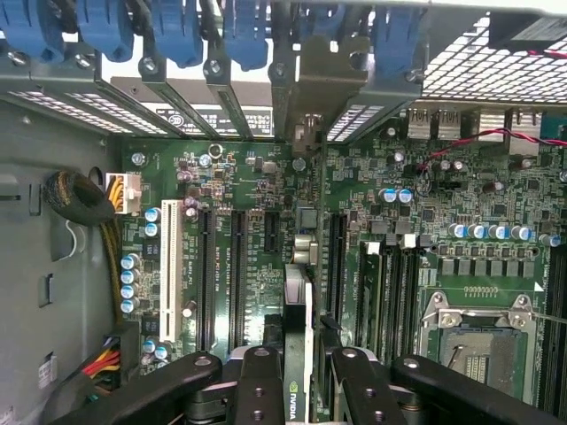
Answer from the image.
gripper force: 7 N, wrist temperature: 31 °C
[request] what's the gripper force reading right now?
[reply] the gripper force is 7 N.
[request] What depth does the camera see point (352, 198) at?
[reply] 220 millimeters.
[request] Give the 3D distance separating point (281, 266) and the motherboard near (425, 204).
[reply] 100 millimeters.
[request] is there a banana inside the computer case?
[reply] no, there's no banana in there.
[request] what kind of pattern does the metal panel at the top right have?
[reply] a grid of small holes
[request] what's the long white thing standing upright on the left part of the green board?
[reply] an expansion card slot
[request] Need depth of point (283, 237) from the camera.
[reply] 220 millimeters.
